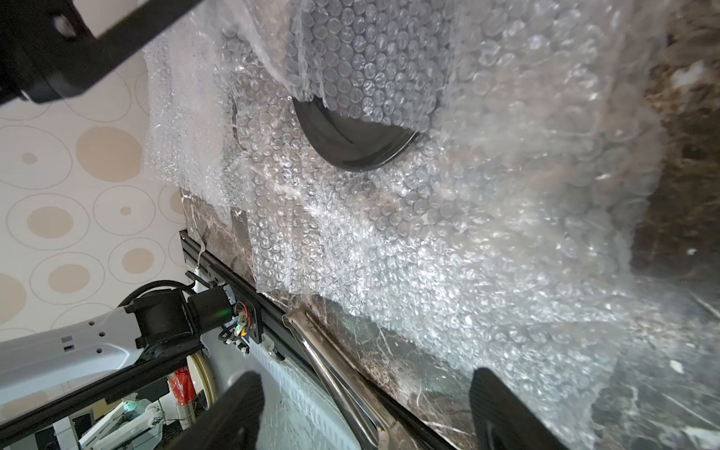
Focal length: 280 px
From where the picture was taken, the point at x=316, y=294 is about 316 millimeters away.
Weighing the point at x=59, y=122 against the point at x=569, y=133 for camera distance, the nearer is the point at x=569, y=133.
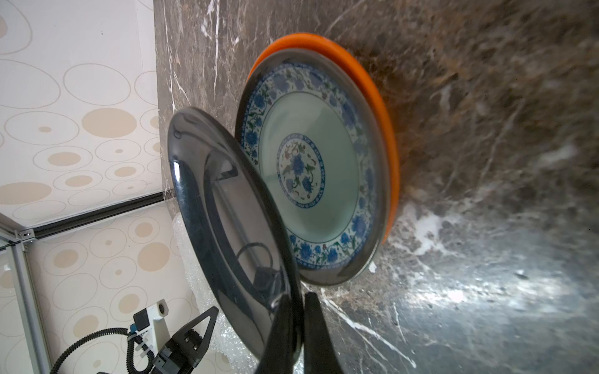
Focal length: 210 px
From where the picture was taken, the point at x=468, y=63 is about 82 millimeters away.
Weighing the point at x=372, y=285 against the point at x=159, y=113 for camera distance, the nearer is the point at x=372, y=285.
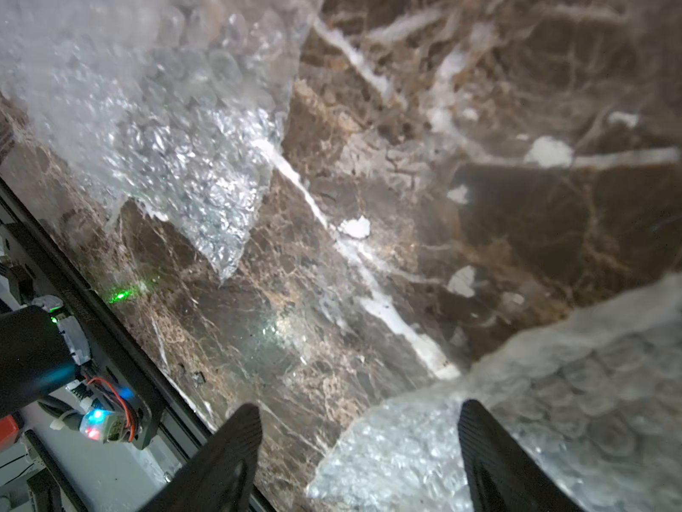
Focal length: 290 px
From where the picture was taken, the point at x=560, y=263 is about 73 millimeters away.
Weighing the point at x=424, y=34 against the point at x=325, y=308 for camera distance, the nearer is the point at x=424, y=34.
